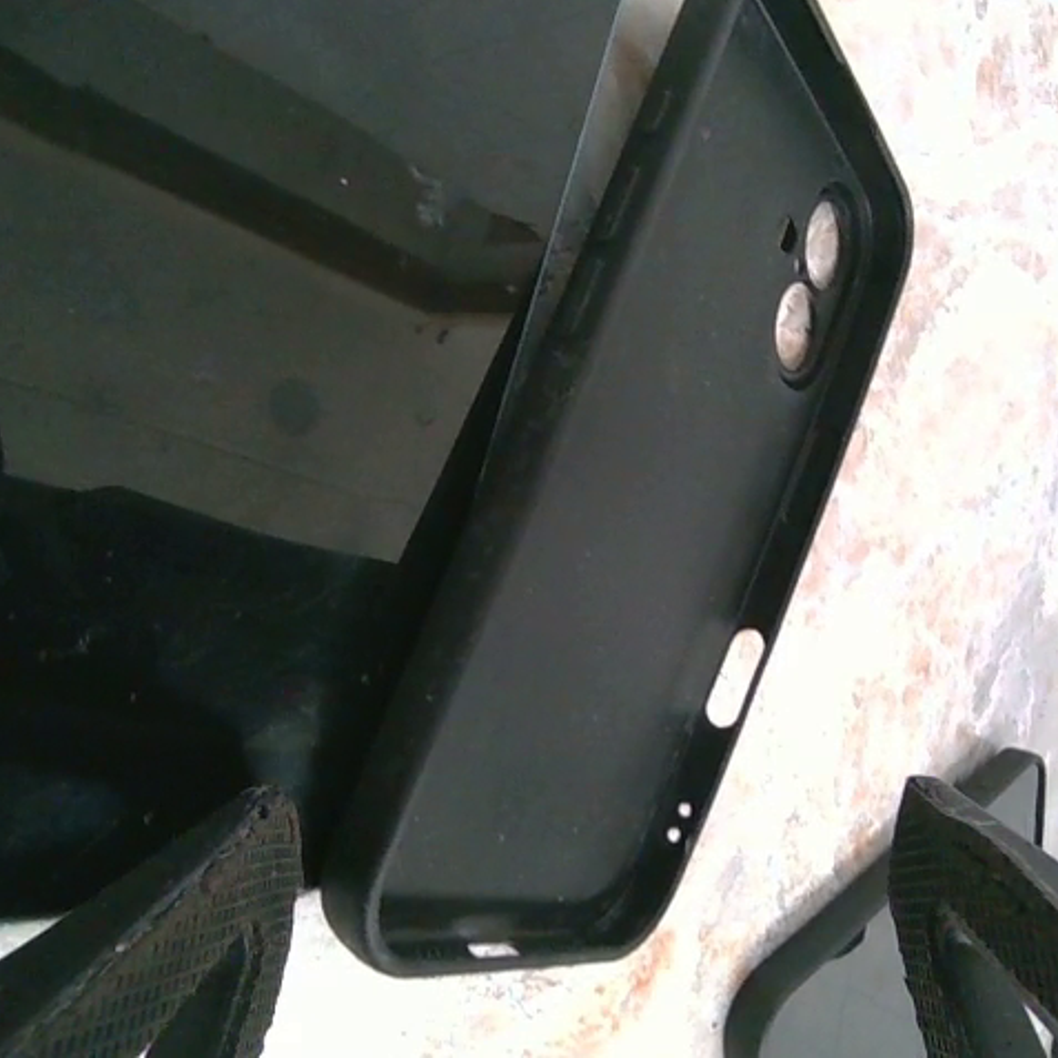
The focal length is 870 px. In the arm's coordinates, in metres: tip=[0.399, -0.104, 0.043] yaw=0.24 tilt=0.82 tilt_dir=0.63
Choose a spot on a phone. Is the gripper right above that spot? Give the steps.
Phone: at (143, 415)
Going straight down, the gripper lands at: (448, 751)
Gap right in the picture ≈ -0.033 m
Gap up in the picture ≈ 0.046 m
Picture right, in the arm's axes = (cos(yaw), sin(yaw)) = (cos(0.24), sin(0.24)) = (0.971, 0.238)
Picture up, in the arm's axes = (-sin(yaw), cos(yaw)) = (-0.238, 0.971)
Move = gap right · picture right + gap up · picture up = -0.033 · (0.971, 0.238) + 0.046 · (-0.238, 0.971) = (-0.043, 0.037) m
New position = tip + move = (0.399, -0.104) + (-0.043, 0.037) = (0.356, -0.067) m
Distance to move = √((-0.043)² + 0.037²) = 0.057 m
Lined up (within 0.02 m)? 0.057 ≥ 0.02, so no
